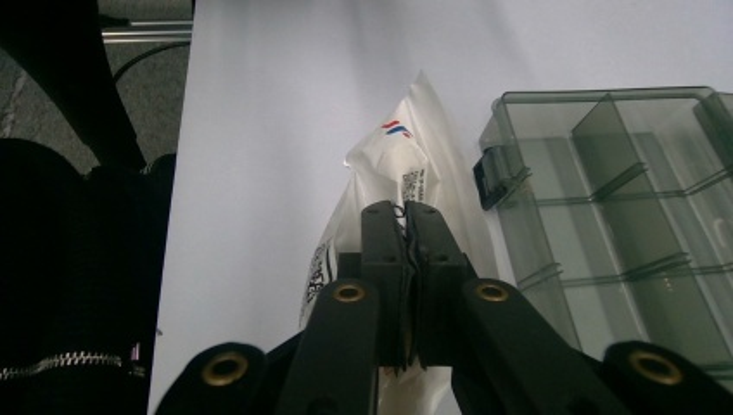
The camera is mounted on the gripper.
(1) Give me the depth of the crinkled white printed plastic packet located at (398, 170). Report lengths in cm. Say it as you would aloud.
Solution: Nine centimetres.
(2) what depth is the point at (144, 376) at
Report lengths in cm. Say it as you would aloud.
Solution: Nineteen centimetres.
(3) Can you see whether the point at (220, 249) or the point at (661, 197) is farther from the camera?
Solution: The point at (661, 197).
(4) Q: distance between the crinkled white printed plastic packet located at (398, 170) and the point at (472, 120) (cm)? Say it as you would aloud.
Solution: Seventeen centimetres.
